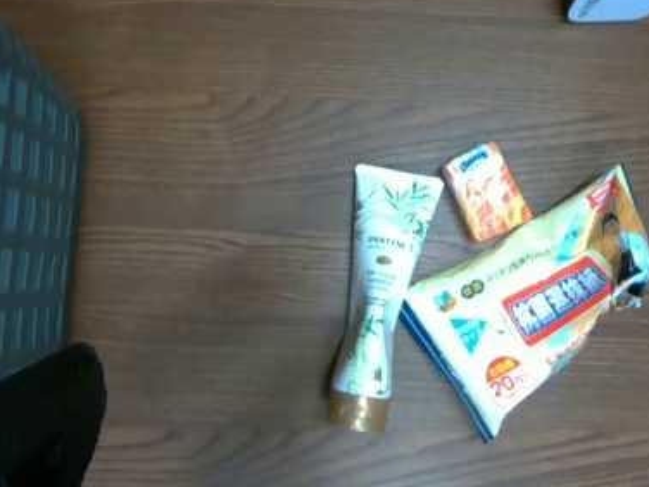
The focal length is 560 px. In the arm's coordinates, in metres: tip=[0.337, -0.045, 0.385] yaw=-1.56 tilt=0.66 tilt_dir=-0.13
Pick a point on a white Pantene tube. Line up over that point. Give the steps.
White Pantene tube: at (394, 194)
Going straight down, the gripper lands at: (335, 306)
Offset right in the picture: about 0.047 m
Offset up in the picture: about 0.094 m
Picture right, in the arm's axes = (cos(yaw), sin(yaw)) = (cos(-1.56), sin(-1.56)) = (0.011, -1.000)
Picture up, in the arm's axes = (-sin(yaw), cos(yaw)) = (1.000, 0.011)
Move = offset right * picture right + offset up * picture up = 0.047 * (0.011, -1.000) + 0.094 * (1.000, 0.011) = (0.095, -0.046) m
New position = tip + move = (0.337, -0.045) + (0.095, -0.046) = (0.432, -0.091) m
Length of the move = sqrt(0.095^2 + (-0.046)^2) = 0.106 m
Lined up already (within 0.02 m)? 0.106 >= 0.02, so no
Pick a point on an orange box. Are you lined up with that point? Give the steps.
Orange box: at (478, 177)
Going straight down, the gripper lands at: (335, 306)
Offset right in the picture: about 0.119 m
Offset up in the picture: about 0.110 m
Picture right, in the arm's axes = (cos(yaw), sin(yaw)) = (cos(-1.56), sin(-1.56)) = (0.011, -1.000)
Picture up, in the arm's axes = (-sin(yaw), cos(yaw)) = (1.000, 0.011)
Move = offset right * picture right + offset up * picture up = 0.119 * (0.011, -1.000) + 0.110 * (1.000, 0.011) = (0.111, -0.118) m
New position = tip + move = (0.337, -0.045) + (0.111, -0.118) = (0.448, -0.163) m
Length of the move = sqrt(0.111^2 + (-0.118)^2) = 0.162 m
Lined up (within 0.02 m)? 0.162 >= 0.02, so no
